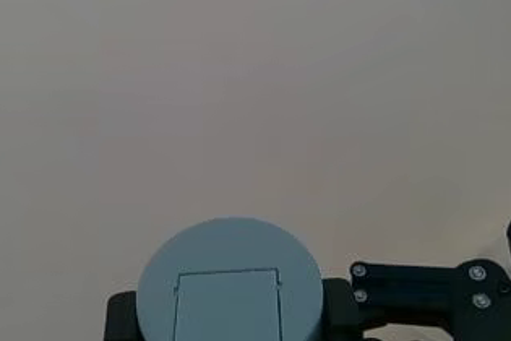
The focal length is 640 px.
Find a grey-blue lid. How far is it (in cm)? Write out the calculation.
Pixel: (229, 312)
Opposite edges: (138, 318), (320, 318)
Size in the image = 320 - 138 = 182 px
Actual size ≈ 4.9 cm
Depth = focal length * actual size / size in the image = 640 * 4.9 / 182 = 17.2 cm
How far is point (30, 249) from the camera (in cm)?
40.4
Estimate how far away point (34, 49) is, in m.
0.401
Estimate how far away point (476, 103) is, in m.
0.573
